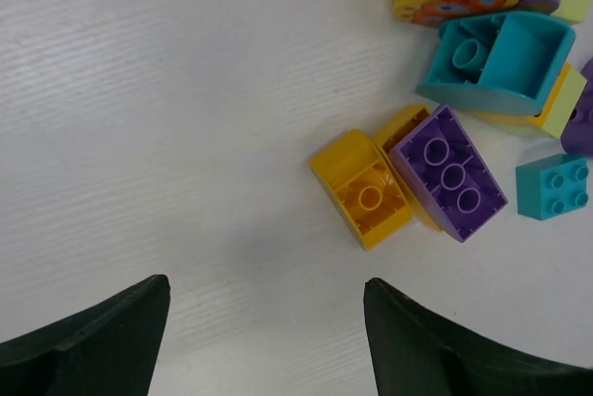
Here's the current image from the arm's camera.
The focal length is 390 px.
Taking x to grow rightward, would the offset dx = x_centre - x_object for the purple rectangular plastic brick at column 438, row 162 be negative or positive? Negative
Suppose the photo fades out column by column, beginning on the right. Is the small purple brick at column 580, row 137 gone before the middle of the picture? Yes
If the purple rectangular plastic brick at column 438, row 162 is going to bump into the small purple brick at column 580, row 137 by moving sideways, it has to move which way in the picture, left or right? Right
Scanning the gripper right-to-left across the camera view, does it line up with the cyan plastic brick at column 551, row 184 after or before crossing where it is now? Before
